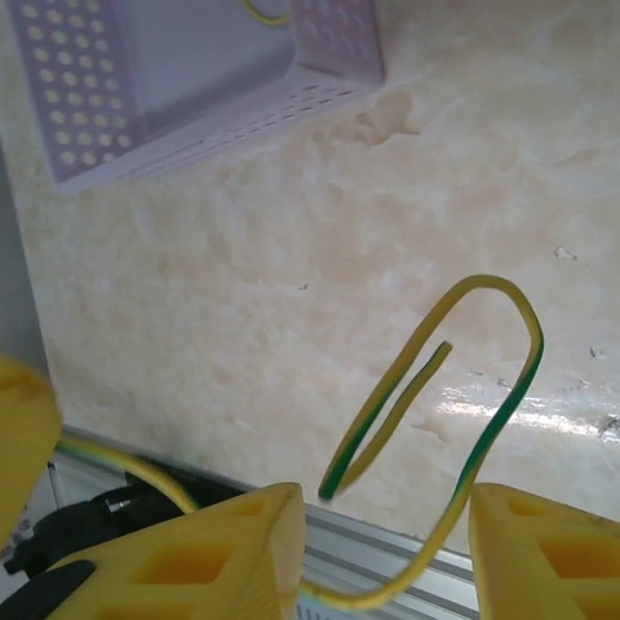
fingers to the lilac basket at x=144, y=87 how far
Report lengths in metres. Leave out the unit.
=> 0.434
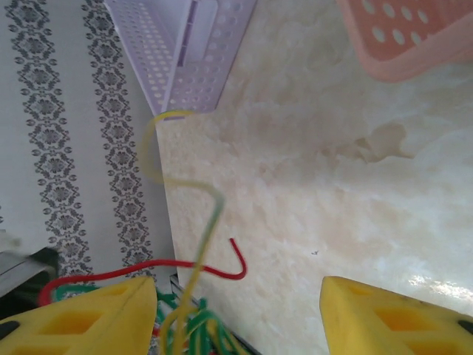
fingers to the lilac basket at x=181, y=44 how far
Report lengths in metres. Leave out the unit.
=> 0.260
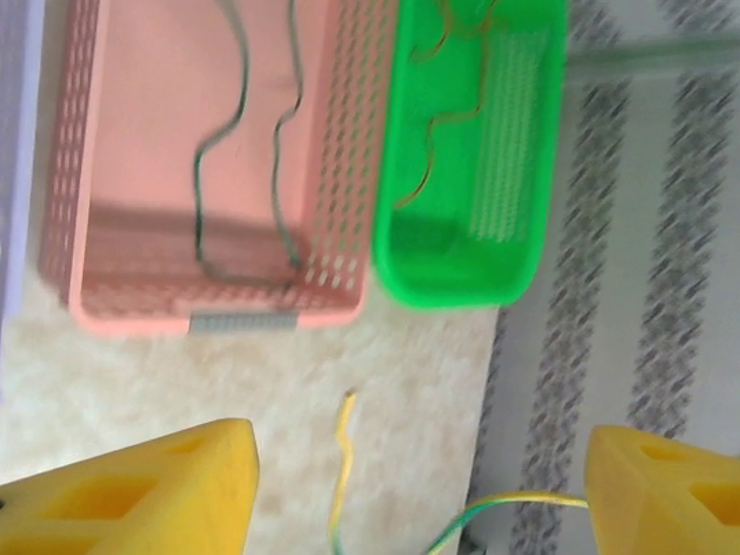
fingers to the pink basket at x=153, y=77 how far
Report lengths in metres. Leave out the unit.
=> 0.356
